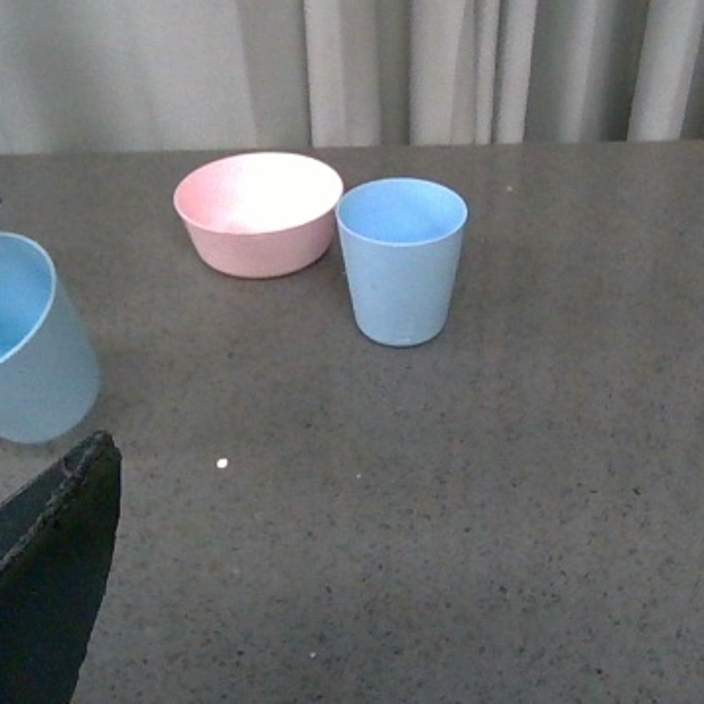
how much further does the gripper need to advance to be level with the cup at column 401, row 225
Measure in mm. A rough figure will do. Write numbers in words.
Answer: three hundred seventy-three millimetres
